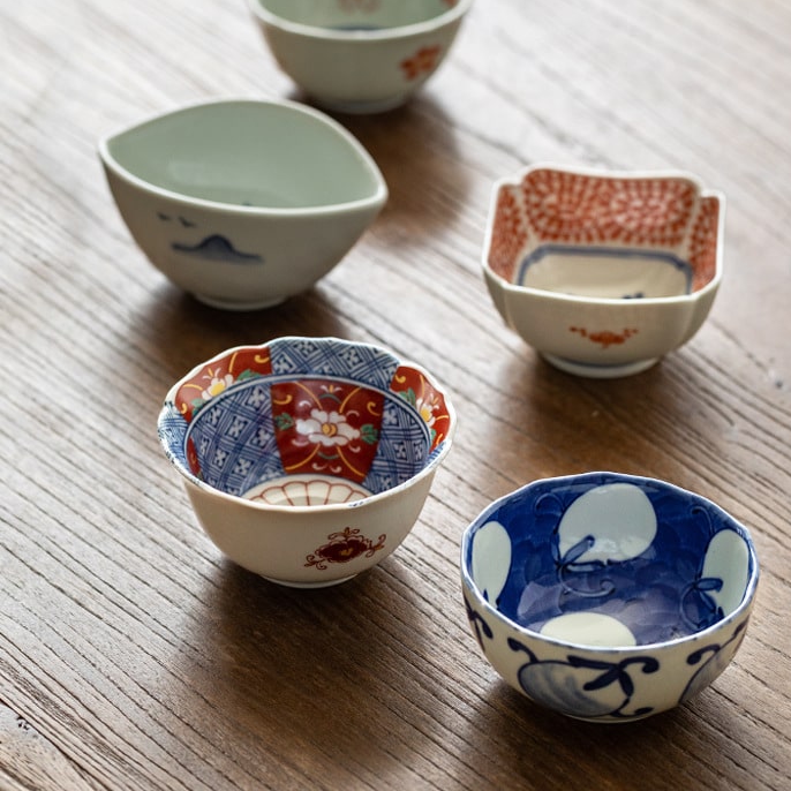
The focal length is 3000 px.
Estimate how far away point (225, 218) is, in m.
1.079
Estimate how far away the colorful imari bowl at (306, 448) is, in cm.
98.3
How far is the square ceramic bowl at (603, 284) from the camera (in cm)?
108.9
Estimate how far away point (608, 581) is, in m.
0.942
